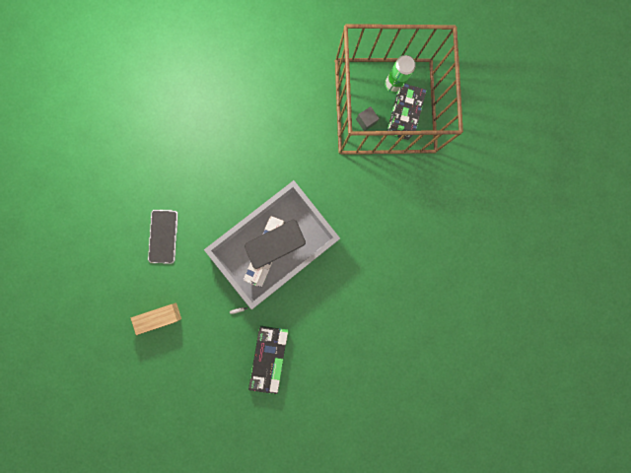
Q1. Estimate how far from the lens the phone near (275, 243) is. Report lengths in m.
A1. 1.17 m

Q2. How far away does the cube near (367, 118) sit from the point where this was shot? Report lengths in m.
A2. 1.25 m

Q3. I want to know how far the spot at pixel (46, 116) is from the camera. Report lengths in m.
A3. 1.22 m

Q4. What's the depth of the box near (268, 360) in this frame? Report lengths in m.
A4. 1.20 m

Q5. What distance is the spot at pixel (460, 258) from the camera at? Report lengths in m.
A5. 1.29 m

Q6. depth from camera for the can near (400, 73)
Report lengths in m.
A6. 1.18 m

